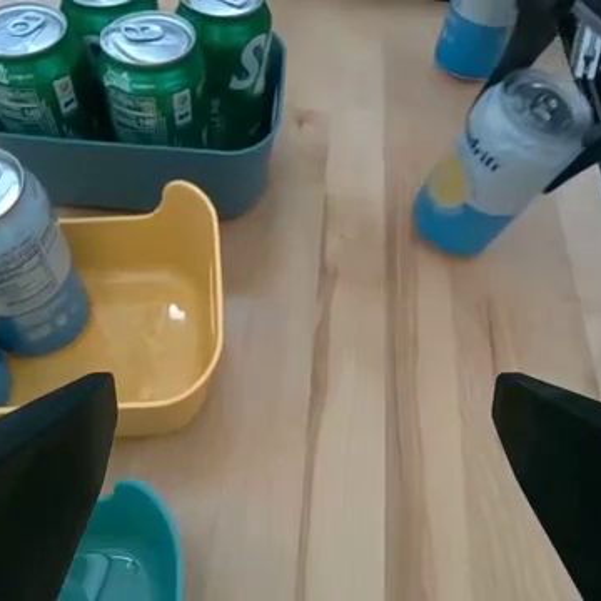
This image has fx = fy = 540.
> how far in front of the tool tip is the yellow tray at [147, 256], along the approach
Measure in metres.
About 0.258 m.
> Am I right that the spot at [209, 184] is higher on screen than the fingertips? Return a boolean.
True.
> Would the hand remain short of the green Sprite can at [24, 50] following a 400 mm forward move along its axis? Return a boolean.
False
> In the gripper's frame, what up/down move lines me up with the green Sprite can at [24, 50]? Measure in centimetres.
Up: 8.8 cm.
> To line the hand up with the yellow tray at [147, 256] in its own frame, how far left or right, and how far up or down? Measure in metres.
Left: 0.090 m, down: 0.038 m.
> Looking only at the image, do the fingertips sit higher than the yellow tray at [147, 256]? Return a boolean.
False.
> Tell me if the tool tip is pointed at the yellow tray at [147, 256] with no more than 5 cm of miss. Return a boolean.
False
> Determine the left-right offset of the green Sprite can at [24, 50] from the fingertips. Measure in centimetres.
Left: 15.0 cm.
